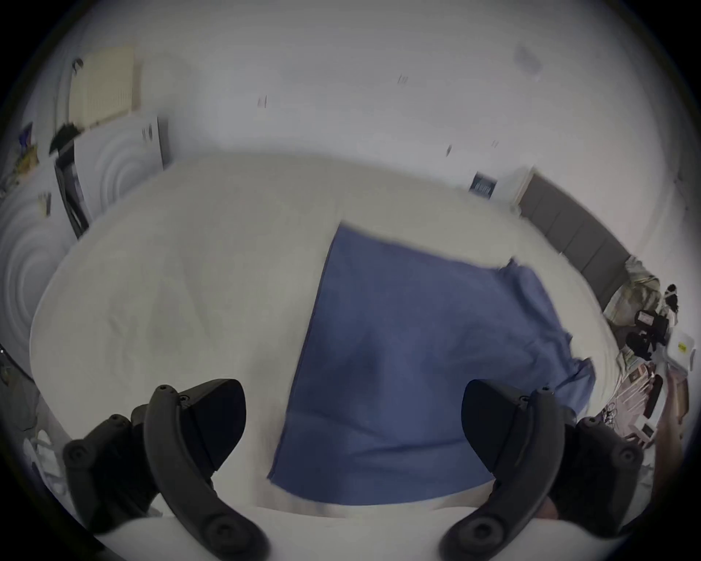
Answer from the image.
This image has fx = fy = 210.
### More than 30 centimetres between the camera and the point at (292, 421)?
no

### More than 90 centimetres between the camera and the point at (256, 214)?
no

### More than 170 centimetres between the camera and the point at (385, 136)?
no

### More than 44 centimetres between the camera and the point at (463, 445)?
no

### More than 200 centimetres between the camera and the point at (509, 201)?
no

